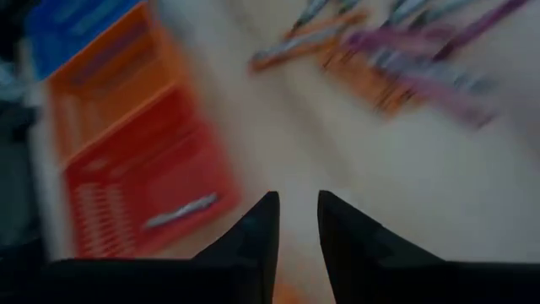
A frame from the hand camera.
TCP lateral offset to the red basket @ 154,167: Left: 14 cm.
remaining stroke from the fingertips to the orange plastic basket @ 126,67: 24 cm.
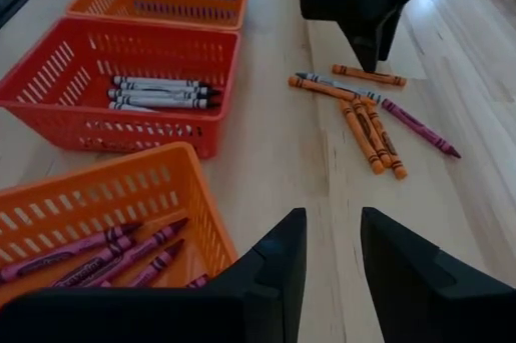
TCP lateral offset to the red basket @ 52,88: Left: 21 cm.
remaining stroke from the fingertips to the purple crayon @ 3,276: 6 cm.
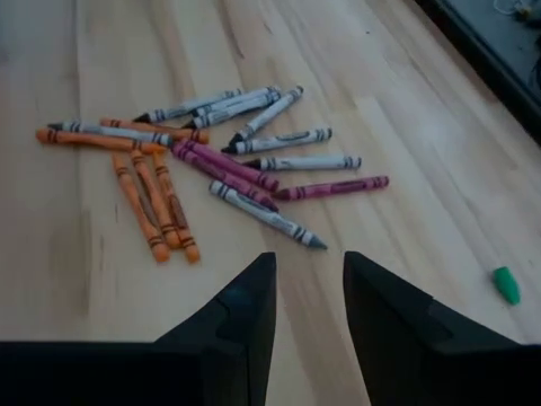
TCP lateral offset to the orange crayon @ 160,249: Left: 8 cm.
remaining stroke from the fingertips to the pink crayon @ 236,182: 15 cm.
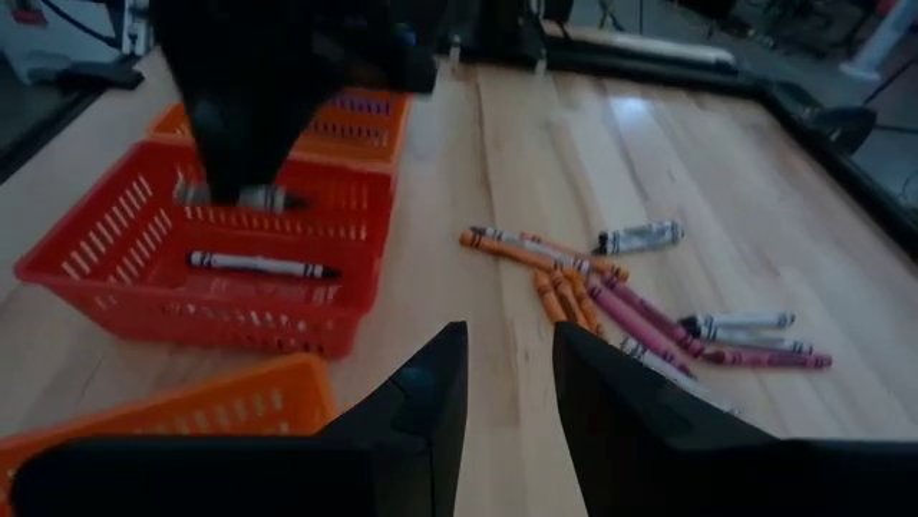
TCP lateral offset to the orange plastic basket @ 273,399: Left: 9 cm.
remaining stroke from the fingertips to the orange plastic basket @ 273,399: 6 cm.
